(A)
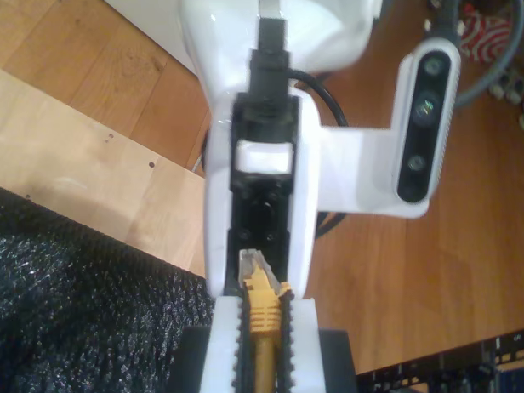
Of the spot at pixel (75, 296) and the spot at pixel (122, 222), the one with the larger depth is the spot at pixel (122, 222).
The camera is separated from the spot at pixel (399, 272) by 83.3 inches.
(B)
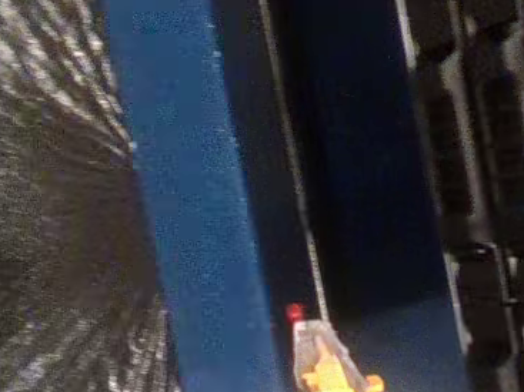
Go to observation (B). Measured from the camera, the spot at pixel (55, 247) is 13.9 inches away.
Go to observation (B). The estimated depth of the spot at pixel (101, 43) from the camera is 14.7 inches.
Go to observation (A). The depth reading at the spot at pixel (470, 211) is 103.2 inches.
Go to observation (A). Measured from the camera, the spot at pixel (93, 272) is 19.9 inches away.
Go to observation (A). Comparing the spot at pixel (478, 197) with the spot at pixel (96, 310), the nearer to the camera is the spot at pixel (96, 310).
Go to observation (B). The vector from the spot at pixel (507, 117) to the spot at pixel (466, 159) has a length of 0.9 inches.
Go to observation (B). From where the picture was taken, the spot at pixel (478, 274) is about 12.0 inches away.
